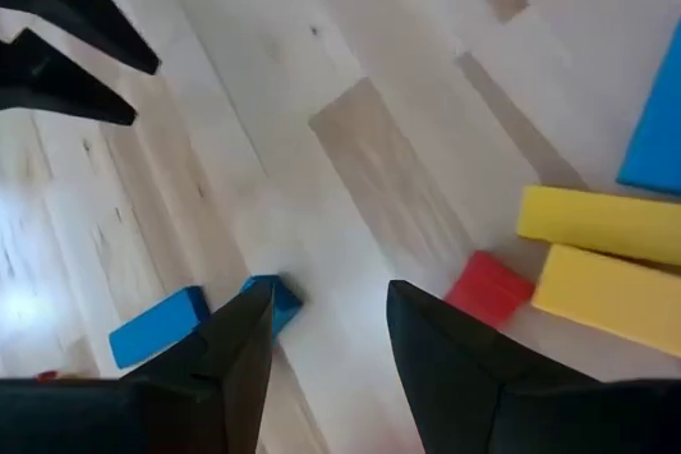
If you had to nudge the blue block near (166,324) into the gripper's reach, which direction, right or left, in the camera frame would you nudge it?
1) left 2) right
2)
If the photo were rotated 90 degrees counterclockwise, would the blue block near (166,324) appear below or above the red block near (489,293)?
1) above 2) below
2)
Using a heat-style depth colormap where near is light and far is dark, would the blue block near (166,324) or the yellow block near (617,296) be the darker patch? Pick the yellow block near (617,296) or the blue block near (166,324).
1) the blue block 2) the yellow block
1)
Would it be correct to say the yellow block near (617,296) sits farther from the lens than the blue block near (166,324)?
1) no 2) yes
1)
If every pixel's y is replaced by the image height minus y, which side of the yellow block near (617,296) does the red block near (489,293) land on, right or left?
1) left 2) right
1)
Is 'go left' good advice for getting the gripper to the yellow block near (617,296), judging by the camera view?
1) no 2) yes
1)
